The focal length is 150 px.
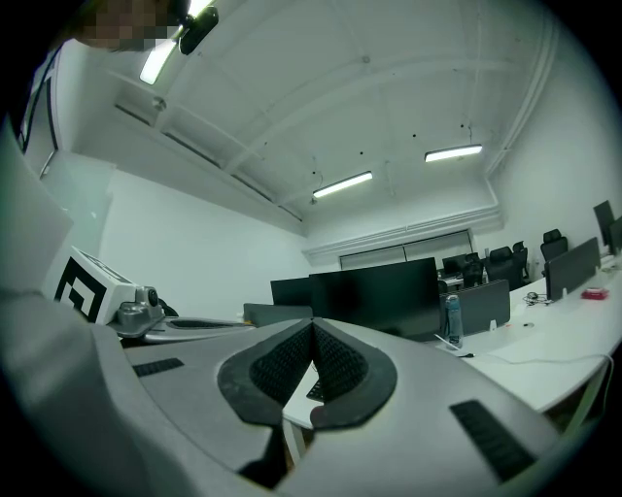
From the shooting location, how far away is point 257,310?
1.26 m

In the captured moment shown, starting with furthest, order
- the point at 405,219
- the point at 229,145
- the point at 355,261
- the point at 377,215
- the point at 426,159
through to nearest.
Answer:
the point at 355,261, the point at 377,215, the point at 405,219, the point at 229,145, the point at 426,159

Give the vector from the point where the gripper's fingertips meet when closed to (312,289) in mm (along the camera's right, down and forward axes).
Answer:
(2, 160, 611)

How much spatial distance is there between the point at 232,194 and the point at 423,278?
3.14 metres

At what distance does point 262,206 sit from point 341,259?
262.5 cm

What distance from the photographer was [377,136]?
216.8 cm

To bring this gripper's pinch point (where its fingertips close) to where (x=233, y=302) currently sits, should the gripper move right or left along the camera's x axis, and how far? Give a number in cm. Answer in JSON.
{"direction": "left", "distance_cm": 121.2}

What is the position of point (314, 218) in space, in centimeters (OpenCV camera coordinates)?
(3.1, -88.8, 451.8)

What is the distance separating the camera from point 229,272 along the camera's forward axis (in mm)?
2114

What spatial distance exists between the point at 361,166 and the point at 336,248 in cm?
217.0

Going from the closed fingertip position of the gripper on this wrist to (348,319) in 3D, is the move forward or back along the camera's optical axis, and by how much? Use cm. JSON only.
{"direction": "forward", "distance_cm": 53.8}

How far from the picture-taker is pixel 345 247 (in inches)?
152.82

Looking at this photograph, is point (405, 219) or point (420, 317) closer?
point (420, 317)

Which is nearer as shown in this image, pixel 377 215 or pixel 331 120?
pixel 331 120

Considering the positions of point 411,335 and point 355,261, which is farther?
point 355,261

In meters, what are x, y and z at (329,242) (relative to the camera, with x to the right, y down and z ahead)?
(0.472, -0.145, 4.151)

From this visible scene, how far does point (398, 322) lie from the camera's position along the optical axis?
0.58 metres

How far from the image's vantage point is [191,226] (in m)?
1.75

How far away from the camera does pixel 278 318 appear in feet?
3.66

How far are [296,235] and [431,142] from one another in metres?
3.98

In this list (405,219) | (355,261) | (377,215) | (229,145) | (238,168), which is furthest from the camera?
(355,261)

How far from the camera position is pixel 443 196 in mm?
2676

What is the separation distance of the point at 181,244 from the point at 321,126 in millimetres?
2771

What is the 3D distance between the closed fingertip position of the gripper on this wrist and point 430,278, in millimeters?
719

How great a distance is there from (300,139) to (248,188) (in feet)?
4.86

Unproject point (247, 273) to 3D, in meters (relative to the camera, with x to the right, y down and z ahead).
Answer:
(-1.150, 0.454, 2.407)

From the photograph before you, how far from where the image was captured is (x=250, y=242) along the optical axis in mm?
2668
